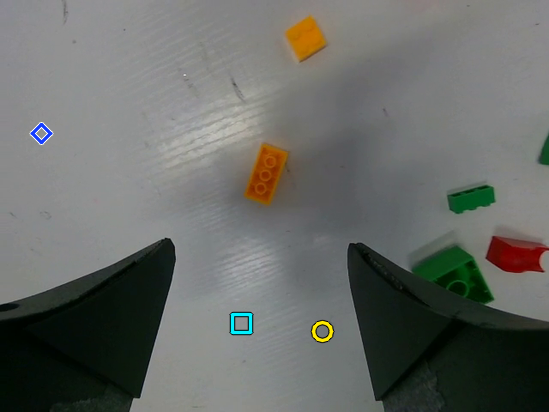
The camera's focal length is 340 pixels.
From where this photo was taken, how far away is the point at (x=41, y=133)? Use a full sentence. From the lens, the point at (x=41, y=133) is about 7.8 inches away.
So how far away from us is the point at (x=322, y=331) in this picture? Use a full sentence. Measured from the camera, the point at (x=322, y=331) is 8.9 inches away.
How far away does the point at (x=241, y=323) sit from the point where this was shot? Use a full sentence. The depth at the point at (x=241, y=323) is 8.9 inches.
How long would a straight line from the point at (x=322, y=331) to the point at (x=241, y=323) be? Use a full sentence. The point at (x=322, y=331) and the point at (x=241, y=323) are 2.2 inches apart.
